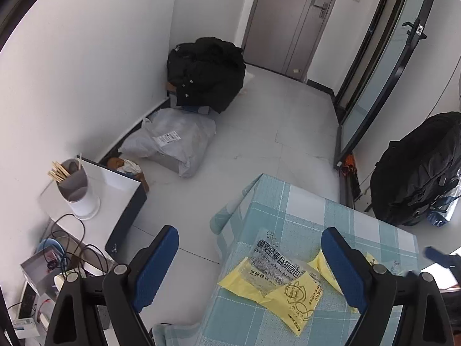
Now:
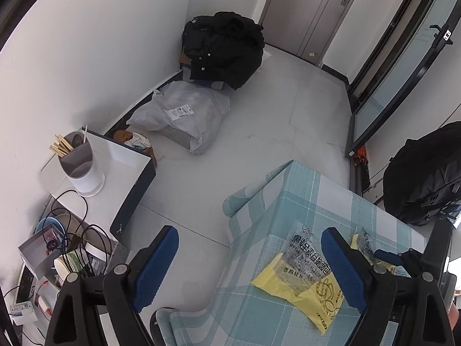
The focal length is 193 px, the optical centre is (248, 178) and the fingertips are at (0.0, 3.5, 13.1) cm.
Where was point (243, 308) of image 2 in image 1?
[214, 309]
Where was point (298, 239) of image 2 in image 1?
[263, 244]
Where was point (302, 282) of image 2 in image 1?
[269, 284]
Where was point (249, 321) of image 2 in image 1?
[220, 321]
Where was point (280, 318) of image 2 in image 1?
[252, 320]
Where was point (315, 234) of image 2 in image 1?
[283, 238]
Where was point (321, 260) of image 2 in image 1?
[290, 263]
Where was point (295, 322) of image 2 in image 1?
[267, 323]
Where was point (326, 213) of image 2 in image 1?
[297, 220]
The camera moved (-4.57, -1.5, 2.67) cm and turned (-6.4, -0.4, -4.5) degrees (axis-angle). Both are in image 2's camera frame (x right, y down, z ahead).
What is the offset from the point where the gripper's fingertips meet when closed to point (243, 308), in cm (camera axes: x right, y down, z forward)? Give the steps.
In image 1: (214, 309)
Lens distortion: too large to triangulate
Depth ≈ 18.3 cm
Right of the camera ≈ -0.6 cm
Down from the camera ≈ 14.8 cm
From the fingertips = (right, down, depth) − fingertips = (-0.6, 14.8, 18.3) − (0.0, 3.5, 13.1) = (-0.6, 11.3, 5.2) cm
Between the fingers? no
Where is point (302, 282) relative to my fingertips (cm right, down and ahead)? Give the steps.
In image 1: (269, 284)
Lens distortion: too large to triangulate
Depth ≈ 19.3 cm
Right of the camera ≈ 6.3 cm
Down from the camera ≈ 12.0 cm
From the fingertips = (right, down, depth) − fingertips = (6.3, 12.0, 19.3) − (0.0, 3.5, 13.1) = (6.3, 8.5, 6.2) cm
Between the fingers? no
